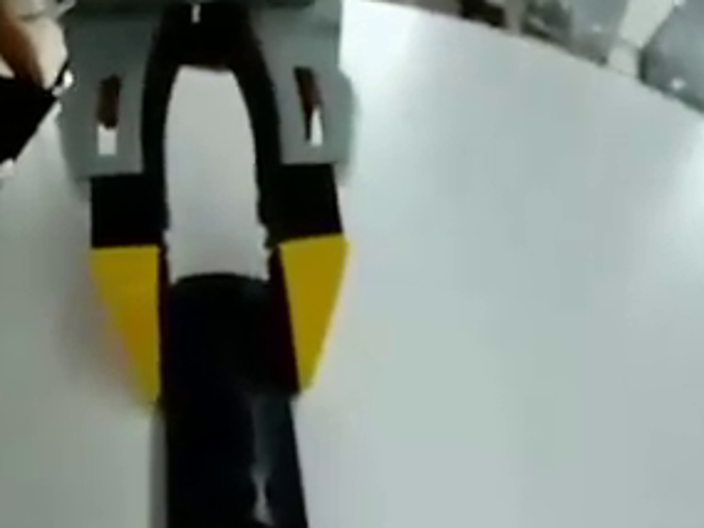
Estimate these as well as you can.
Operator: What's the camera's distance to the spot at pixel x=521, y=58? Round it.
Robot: Roughly 22 in from the viewpoint.
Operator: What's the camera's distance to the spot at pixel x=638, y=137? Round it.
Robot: Roughly 19 in from the viewpoint.
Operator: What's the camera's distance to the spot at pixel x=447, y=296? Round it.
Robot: Roughly 9 in from the viewpoint.
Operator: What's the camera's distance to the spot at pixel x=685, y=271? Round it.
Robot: Roughly 12 in from the viewpoint.
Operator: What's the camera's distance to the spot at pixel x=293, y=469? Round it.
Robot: Roughly 5 in from the viewpoint.
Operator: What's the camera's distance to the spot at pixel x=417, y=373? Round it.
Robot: Roughly 7 in from the viewpoint.
